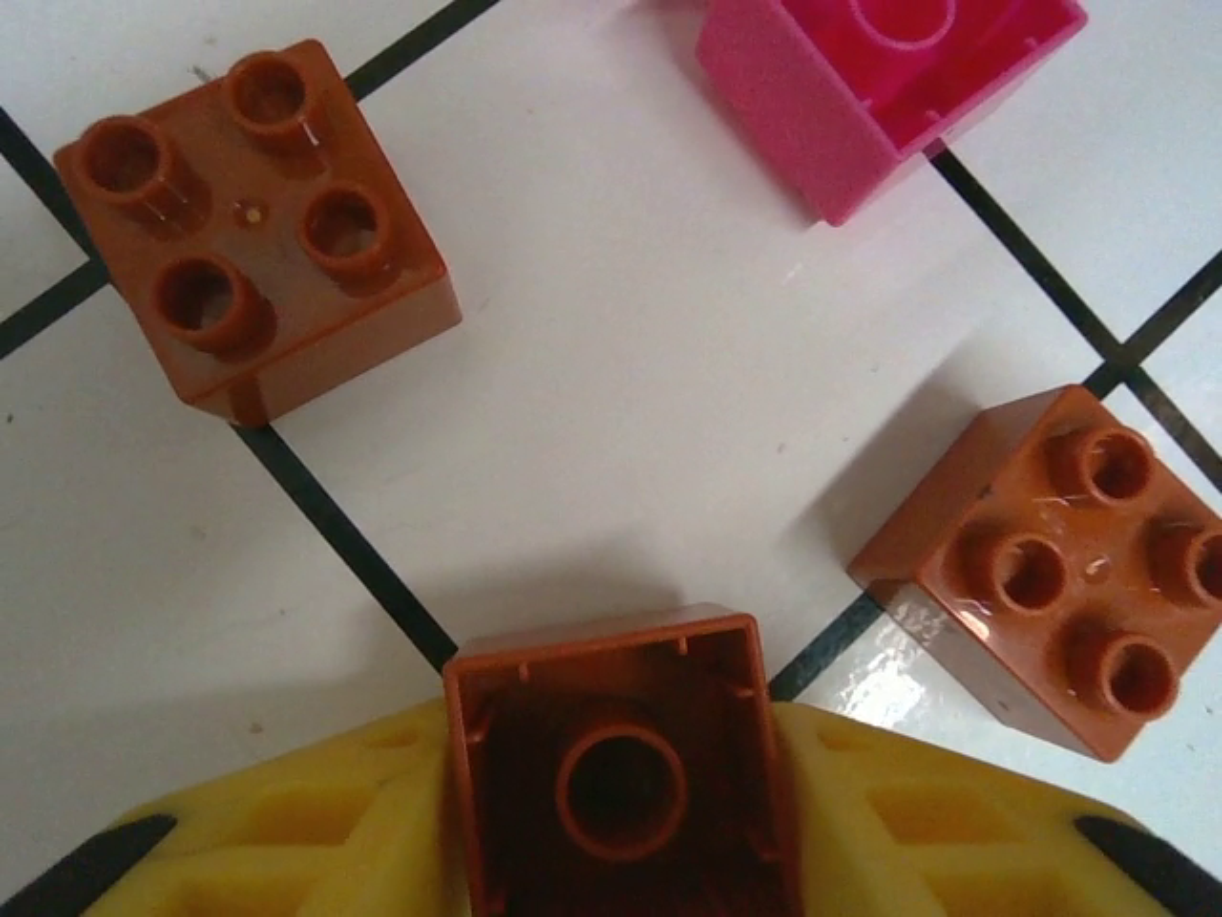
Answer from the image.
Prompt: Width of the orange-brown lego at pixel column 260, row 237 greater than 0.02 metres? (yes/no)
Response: Yes

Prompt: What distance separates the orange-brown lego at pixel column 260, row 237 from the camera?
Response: Approximately 82 millimetres.

